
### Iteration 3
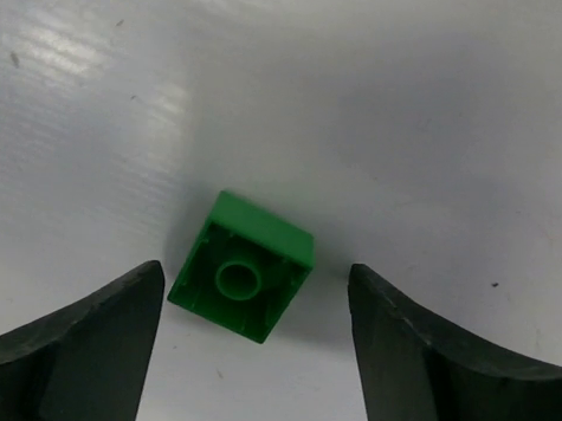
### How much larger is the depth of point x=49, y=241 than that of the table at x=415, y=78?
2.9 cm.

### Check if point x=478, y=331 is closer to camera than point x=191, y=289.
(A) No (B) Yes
(A) No

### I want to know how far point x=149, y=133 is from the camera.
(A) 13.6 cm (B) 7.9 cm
(A) 13.6 cm


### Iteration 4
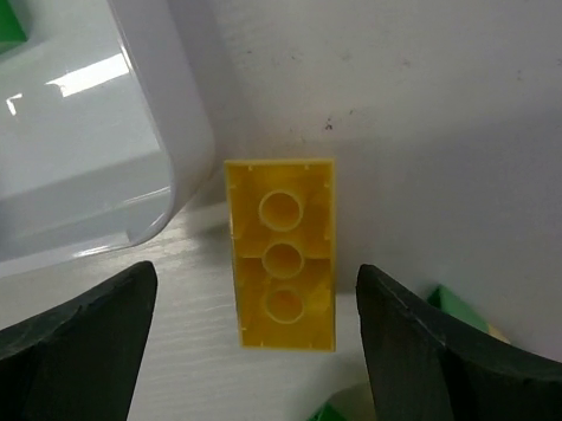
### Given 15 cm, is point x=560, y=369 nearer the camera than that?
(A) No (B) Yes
(B) Yes


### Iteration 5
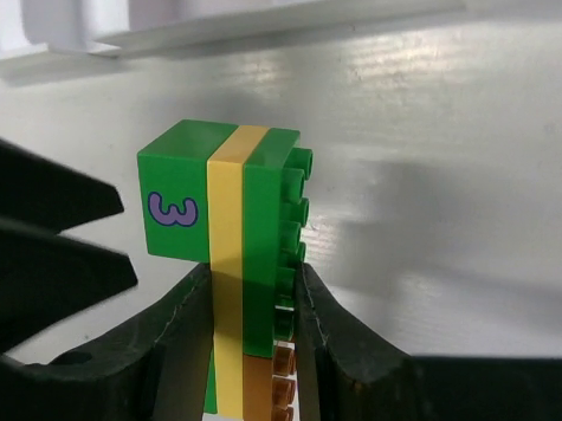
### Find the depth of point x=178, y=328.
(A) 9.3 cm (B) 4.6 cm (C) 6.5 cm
(A) 9.3 cm

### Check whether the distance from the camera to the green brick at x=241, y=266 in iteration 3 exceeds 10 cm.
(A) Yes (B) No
(A) Yes

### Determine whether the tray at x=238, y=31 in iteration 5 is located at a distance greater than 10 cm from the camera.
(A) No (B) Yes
(B) Yes


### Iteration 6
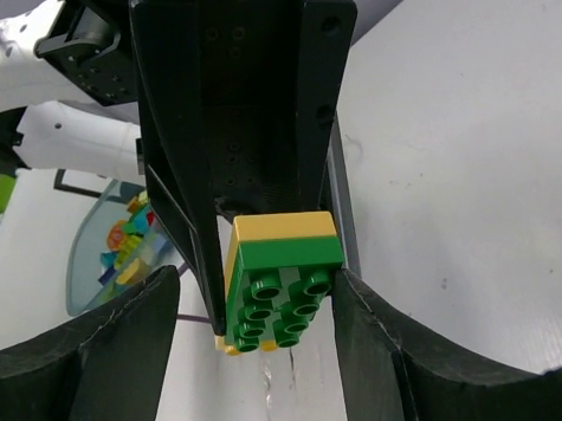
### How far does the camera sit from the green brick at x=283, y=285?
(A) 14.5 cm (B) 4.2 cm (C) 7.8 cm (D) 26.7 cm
(A) 14.5 cm


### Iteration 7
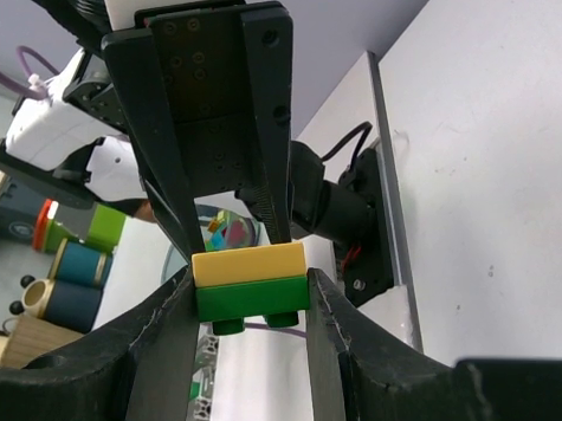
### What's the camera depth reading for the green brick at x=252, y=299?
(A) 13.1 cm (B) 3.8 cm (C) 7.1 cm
(A) 13.1 cm

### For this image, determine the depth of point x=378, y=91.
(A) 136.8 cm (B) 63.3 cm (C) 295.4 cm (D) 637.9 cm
(B) 63.3 cm


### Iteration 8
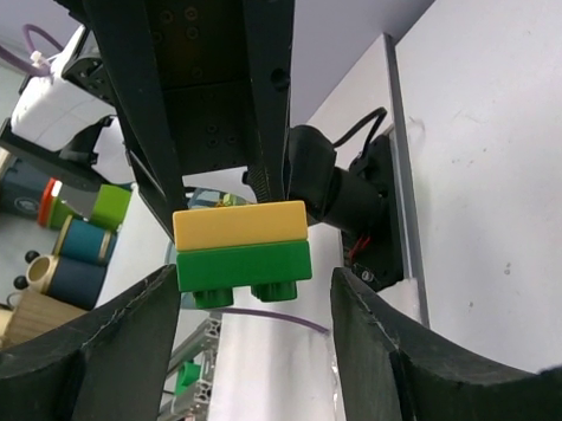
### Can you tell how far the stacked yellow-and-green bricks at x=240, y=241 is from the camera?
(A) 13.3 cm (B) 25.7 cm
(A) 13.3 cm

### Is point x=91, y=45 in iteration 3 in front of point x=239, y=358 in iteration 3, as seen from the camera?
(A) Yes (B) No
(A) Yes

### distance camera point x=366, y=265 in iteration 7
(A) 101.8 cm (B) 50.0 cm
(B) 50.0 cm

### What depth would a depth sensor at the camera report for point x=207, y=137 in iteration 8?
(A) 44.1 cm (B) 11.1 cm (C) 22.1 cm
(C) 22.1 cm

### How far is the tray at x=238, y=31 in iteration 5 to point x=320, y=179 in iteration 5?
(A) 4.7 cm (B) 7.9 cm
(B) 7.9 cm

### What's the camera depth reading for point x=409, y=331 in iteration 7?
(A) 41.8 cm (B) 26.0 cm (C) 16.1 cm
(A) 41.8 cm

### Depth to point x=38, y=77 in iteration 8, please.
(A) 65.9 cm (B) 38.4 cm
(B) 38.4 cm

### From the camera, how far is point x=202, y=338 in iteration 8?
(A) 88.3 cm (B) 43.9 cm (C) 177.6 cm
(A) 88.3 cm

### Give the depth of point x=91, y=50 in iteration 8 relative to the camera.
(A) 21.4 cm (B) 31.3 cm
(B) 31.3 cm

